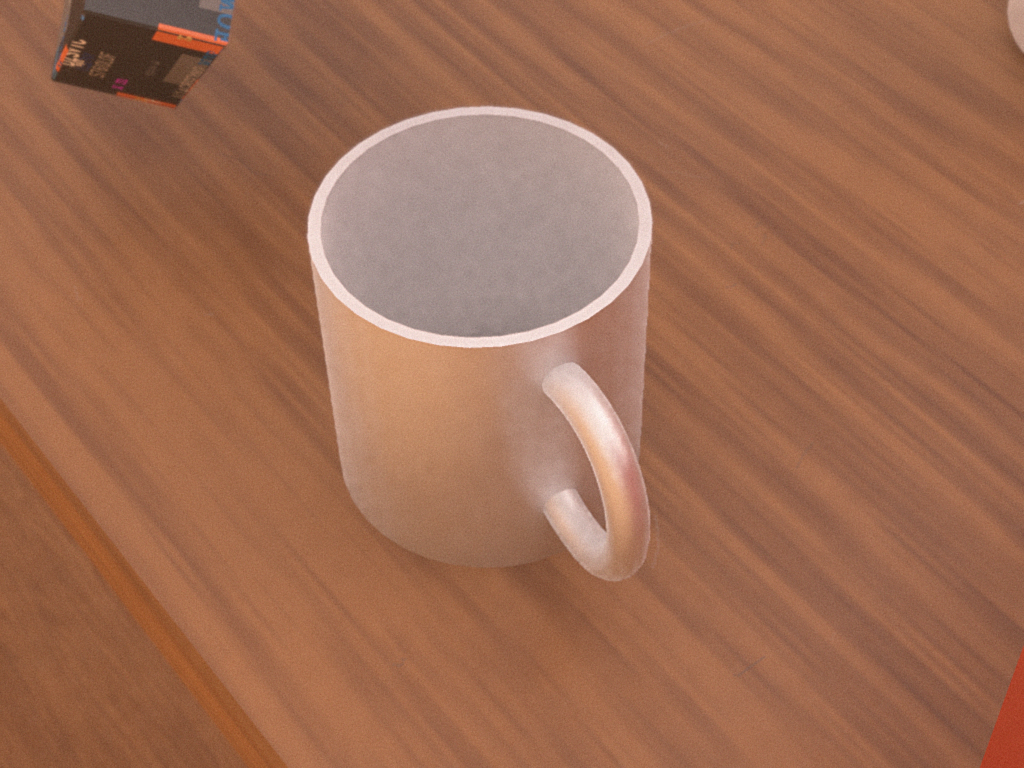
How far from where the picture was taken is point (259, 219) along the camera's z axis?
547 mm

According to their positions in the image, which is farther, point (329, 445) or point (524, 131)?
point (329, 445)

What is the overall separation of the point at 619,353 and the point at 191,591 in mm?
127

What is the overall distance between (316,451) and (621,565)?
0.111m

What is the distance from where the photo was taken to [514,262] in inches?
19.19

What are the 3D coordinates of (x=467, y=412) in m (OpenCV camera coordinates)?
(-0.010, 0.007, 0.415)

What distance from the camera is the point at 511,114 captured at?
1.472 feet

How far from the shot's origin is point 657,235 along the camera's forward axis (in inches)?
21.23

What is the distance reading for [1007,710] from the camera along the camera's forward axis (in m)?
0.280

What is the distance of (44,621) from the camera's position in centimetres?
127.4

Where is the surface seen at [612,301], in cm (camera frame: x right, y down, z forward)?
(2.3, -1.9, 40.6)

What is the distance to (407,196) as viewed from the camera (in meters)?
0.462

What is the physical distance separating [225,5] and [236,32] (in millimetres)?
119

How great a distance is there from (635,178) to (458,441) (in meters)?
0.076

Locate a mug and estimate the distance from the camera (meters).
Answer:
(499, 406), 0.414 meters

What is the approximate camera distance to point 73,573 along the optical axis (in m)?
1.301

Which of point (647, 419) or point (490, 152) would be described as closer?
point (490, 152)

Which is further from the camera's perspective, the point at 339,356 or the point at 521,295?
the point at 521,295
